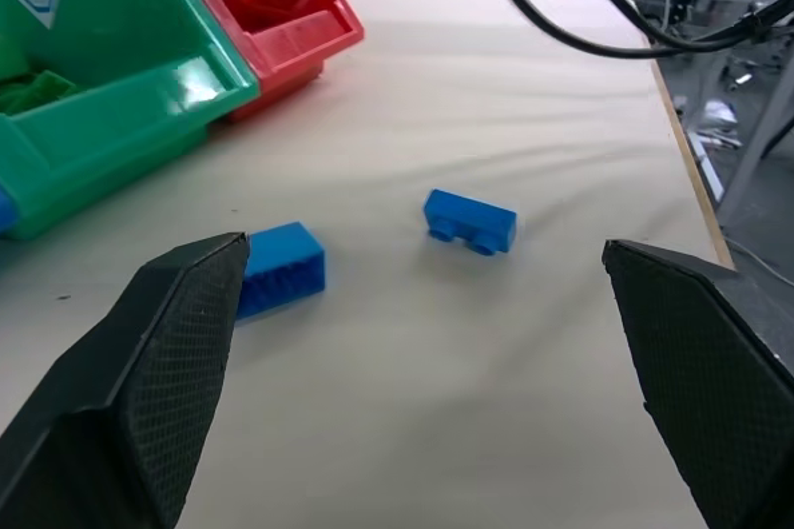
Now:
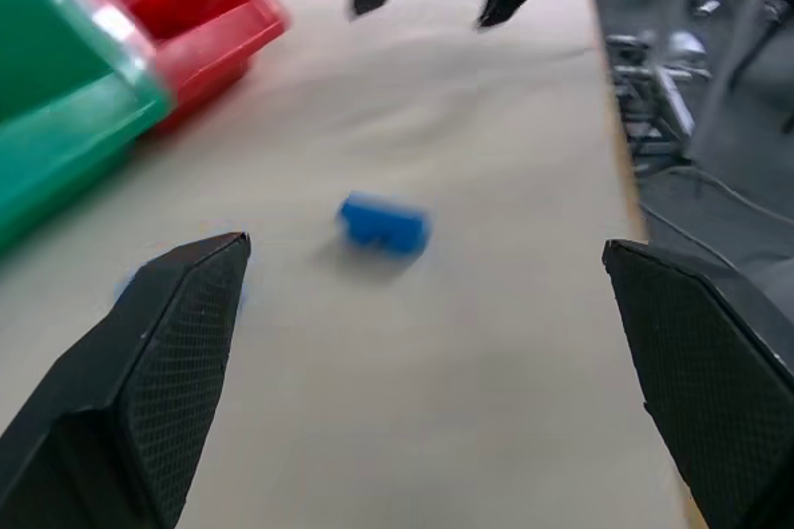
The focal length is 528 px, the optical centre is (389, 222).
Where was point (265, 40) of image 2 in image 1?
[342, 46]
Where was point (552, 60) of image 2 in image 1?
[620, 95]
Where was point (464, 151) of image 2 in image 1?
[539, 167]
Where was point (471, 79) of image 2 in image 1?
[540, 104]
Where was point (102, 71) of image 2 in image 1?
[191, 53]
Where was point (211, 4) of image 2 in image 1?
[294, 7]
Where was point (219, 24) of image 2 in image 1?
[303, 24]
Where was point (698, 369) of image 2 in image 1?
on the gripper
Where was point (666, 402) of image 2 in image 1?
on the gripper
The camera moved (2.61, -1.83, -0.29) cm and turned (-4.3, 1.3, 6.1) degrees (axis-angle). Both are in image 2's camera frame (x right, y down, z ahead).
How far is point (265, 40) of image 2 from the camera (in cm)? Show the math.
In image 1: (342, 46)
Lens distortion: small
Without the rotation = (342, 46) rotated by (4.3, -1.3, -6.1) degrees = (307, 7)
Shift in x = 307 - 265 = 42 px
Pixels from centre = 307 - 389 = -82 px
Depth = (focal length · move right - pixels from centre · move ahead) / shift = (528 · 2.61 - (-82) · (-0.29)) / 42 = (1378.08 - 23.78) / 42 = 1354.3 / 42 = 32.2 cm
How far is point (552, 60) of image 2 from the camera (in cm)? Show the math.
In image 1: (620, 95)
Lens distortion: small
Without the rotation = (620, 95) rotated by (4.3, -1.3, -6.1) degrees = (594, 30)
Shift in x = 594 - 552 = 42 px
Pixels from centre = 594 - 389 = 205 px
Depth = (focal length · move right - pixels from centre · move ahead) / shift = (528 · 2.61 - 205 · (-0.29)) / 42 = (1378.08 - (-59.45)) / 42 = 1437.53 / 42 = 34.2 cm
